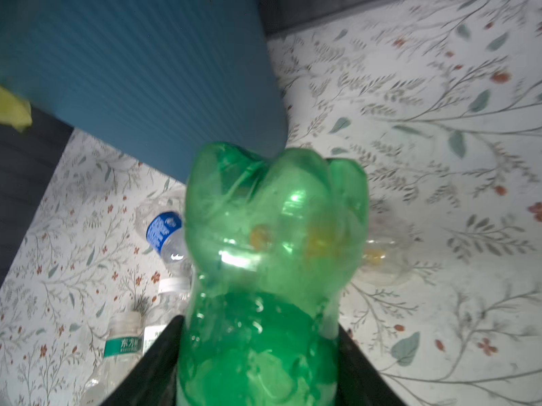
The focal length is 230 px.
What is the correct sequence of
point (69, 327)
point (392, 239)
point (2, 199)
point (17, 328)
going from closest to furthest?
point (392, 239) → point (69, 327) → point (17, 328) → point (2, 199)

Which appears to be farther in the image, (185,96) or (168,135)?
(168,135)

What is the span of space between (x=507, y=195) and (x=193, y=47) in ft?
1.013

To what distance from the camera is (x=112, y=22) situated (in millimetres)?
120

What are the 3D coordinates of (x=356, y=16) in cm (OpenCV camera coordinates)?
(13.8, -28.7, 38.0)

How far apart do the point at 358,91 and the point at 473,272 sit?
9.55 inches

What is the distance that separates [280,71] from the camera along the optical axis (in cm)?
40.0

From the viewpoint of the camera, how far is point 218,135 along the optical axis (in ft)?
0.739

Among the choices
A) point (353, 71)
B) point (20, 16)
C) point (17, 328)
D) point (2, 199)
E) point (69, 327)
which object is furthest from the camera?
point (2, 199)

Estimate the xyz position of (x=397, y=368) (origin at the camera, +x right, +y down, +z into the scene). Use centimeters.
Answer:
(11.4, 14.2, 22.0)

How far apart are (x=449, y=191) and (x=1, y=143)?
91.2 centimetres

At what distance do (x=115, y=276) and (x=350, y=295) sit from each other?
0.370 meters

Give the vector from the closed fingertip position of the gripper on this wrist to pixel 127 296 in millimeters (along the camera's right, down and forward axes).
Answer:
(-221, 91, 255)

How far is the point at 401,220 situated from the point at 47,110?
13.35 inches

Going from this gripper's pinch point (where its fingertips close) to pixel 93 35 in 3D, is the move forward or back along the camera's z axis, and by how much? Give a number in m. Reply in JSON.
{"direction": "forward", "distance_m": 0.024}

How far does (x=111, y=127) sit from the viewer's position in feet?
0.581

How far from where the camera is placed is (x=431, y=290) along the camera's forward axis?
231 mm

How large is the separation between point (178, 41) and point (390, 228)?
10.13 inches

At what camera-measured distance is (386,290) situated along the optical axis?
243 millimetres

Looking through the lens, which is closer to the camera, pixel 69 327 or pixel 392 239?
pixel 392 239

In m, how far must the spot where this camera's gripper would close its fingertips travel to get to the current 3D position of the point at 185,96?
0.163

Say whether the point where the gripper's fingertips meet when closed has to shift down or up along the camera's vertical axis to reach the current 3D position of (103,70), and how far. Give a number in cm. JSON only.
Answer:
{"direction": "up", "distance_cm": 12.7}

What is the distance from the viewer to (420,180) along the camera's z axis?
266mm

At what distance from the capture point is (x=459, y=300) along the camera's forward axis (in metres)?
0.222

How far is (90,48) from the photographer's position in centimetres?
12.2

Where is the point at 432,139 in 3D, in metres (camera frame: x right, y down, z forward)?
(0.185, -0.070, 0.277)

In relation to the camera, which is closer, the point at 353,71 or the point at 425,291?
the point at 425,291
